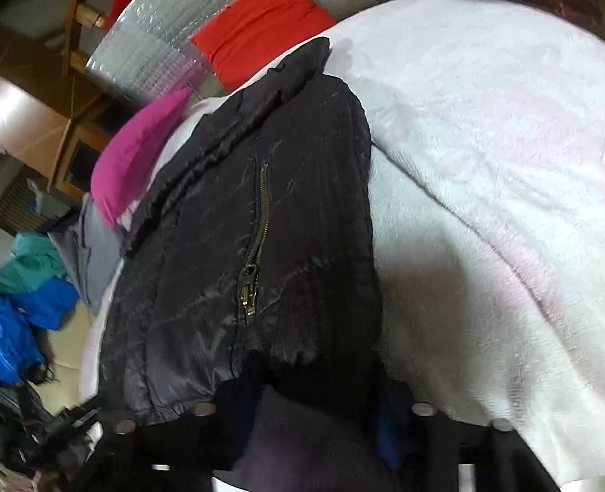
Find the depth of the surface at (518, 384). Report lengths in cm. 7.0 cm
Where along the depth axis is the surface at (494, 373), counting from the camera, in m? 0.078 m
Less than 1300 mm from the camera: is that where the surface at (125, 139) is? yes
